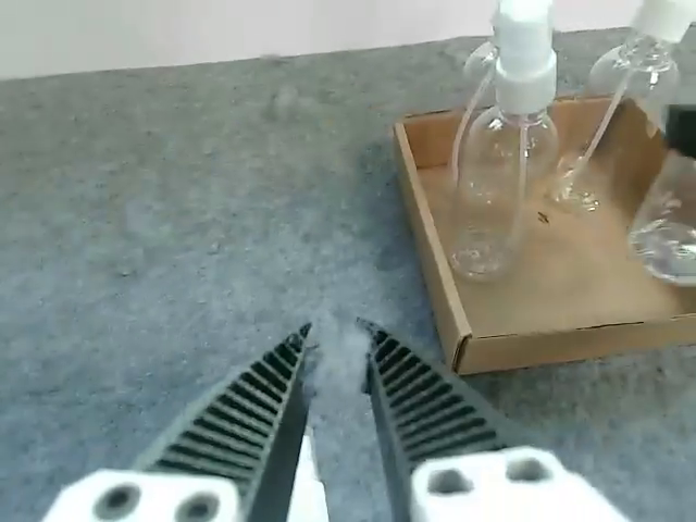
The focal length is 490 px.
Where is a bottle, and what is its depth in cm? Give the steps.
Pixel: (511, 144)
Edges: (470, 129), (557, 151)
Span in the image = sqrt((557 - 470)**2 + (151 - 129)**2) = 90 px
Physical span ~ 4.0 cm
Distance from the camera = focal length * physical span / span in the image = 490 * 4.0 / 90 = 21.8 cm
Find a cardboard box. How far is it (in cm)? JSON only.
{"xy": [576, 299], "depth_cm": 26.6}
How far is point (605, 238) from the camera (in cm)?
28.9
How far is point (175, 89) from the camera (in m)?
0.396
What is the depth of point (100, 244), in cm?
30.4
